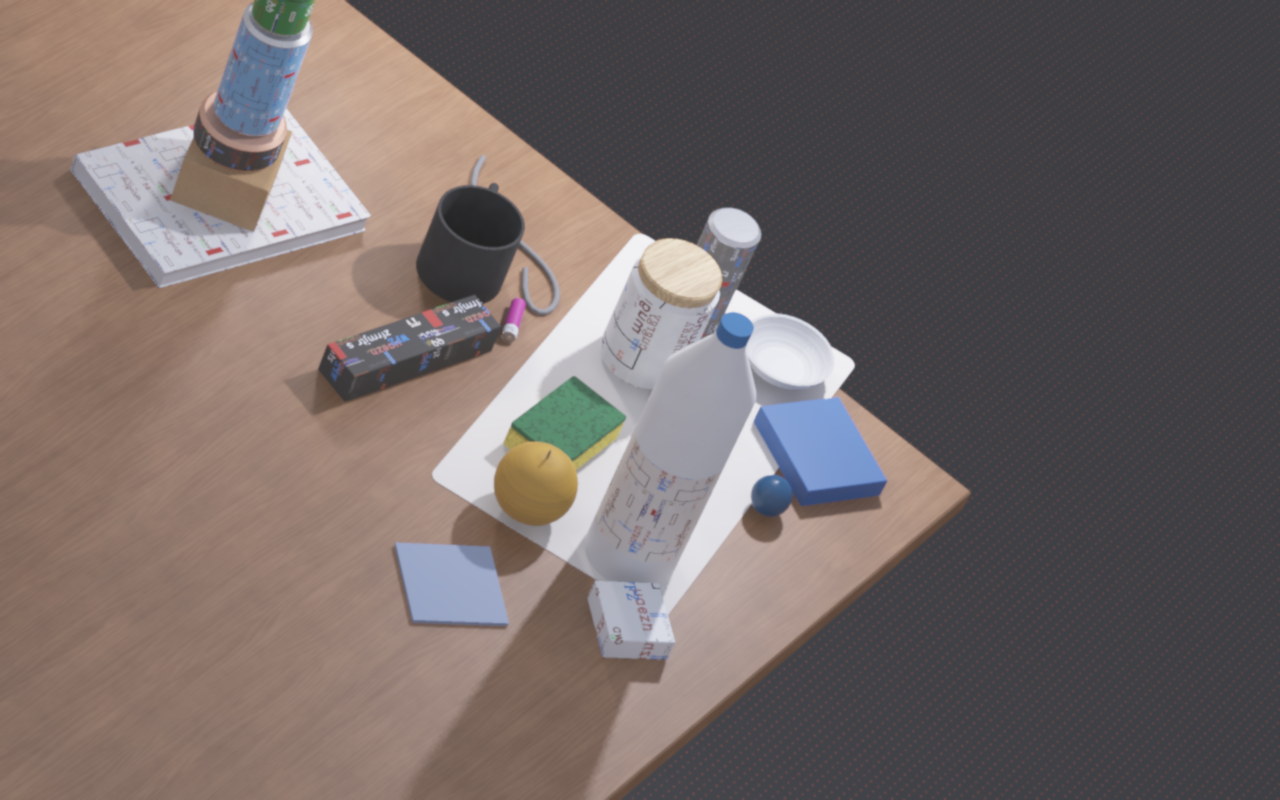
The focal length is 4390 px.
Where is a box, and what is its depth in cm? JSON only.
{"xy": [409, 348], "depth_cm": 410.1}
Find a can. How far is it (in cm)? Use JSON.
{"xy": [259, 77], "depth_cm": 406.2}
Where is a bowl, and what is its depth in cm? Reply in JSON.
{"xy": [789, 352], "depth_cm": 431.0}
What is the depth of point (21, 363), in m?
3.982
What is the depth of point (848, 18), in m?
6.000
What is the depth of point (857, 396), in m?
5.479
